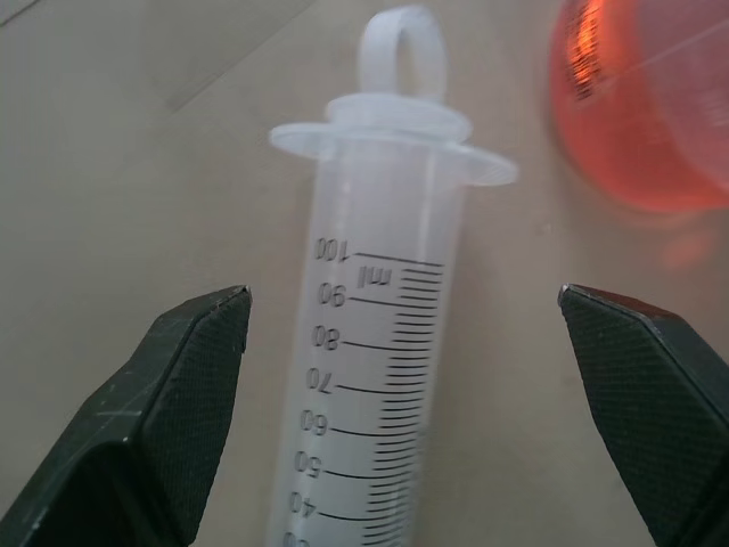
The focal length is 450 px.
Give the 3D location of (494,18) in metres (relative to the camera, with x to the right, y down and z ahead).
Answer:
(0.039, -0.078, 0.134)

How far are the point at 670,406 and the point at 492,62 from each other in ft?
0.363

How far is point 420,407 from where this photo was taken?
0.374ft

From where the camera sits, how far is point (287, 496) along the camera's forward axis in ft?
0.371

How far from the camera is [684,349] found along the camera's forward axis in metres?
0.066

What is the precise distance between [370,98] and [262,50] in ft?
0.174

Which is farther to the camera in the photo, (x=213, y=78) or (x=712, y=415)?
(x=213, y=78)

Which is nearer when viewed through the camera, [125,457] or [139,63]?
[125,457]

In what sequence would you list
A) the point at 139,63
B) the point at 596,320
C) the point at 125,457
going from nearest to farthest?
the point at 125,457, the point at 596,320, the point at 139,63

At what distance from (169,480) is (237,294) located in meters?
0.040

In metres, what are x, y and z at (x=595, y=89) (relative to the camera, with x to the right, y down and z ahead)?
(0.061, -0.049, 0.118)

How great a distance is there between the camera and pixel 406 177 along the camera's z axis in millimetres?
104

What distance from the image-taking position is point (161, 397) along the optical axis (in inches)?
2.37

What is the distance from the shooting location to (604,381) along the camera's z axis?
8.2cm

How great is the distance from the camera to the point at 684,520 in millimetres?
62

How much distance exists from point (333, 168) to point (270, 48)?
2.15 inches

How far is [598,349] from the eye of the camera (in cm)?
8.4

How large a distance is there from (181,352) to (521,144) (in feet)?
0.398

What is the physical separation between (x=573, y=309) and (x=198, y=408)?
76 millimetres

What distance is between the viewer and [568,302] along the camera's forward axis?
9.7 centimetres

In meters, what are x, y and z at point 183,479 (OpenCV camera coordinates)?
(-0.026, 0.029, 0.065)

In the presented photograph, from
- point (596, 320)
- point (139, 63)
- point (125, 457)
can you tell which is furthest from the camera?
point (139, 63)

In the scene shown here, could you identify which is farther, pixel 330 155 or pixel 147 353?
pixel 330 155
